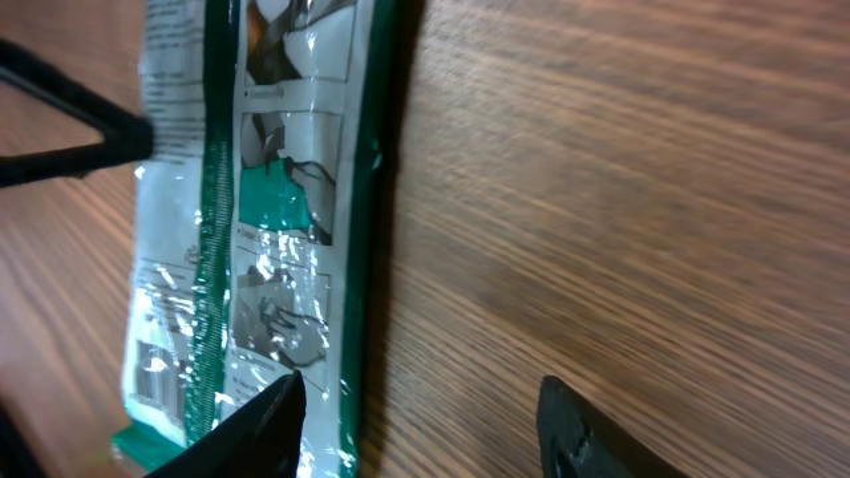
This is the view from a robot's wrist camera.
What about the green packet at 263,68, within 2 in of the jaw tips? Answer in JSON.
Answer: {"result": false}
